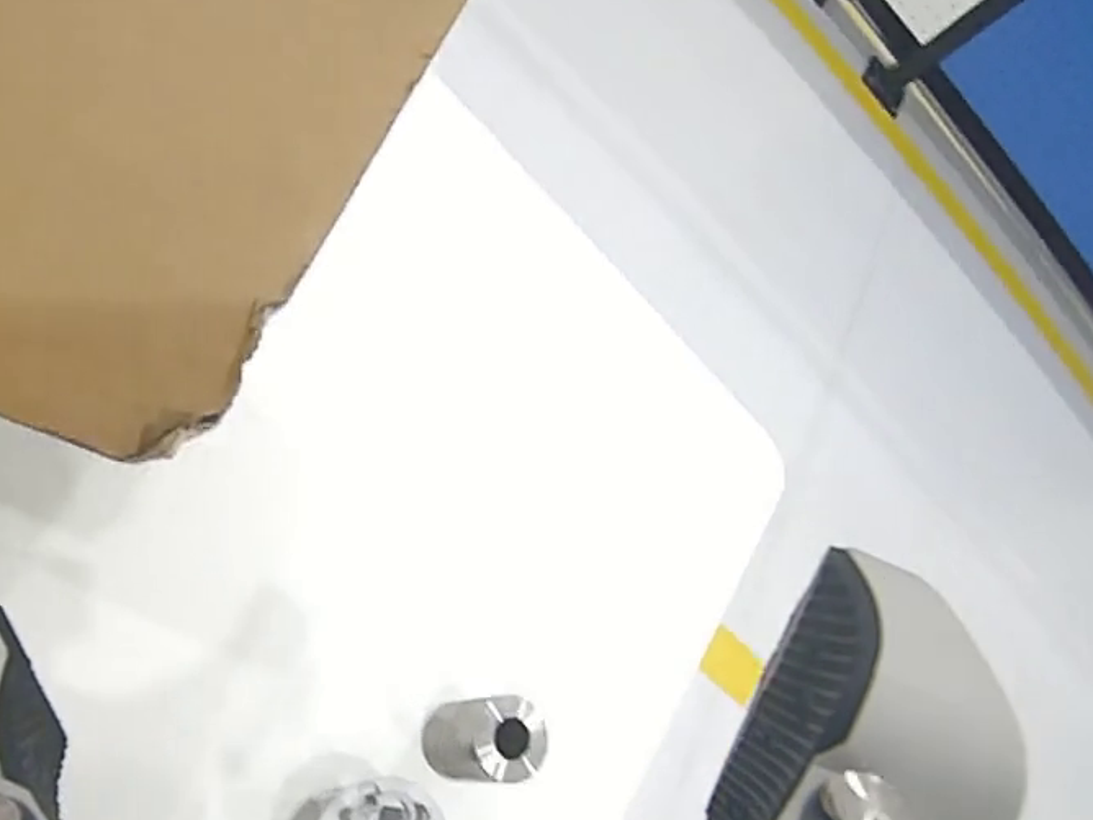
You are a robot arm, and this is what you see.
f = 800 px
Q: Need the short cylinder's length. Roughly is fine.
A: 6 cm.
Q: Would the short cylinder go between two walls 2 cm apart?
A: No
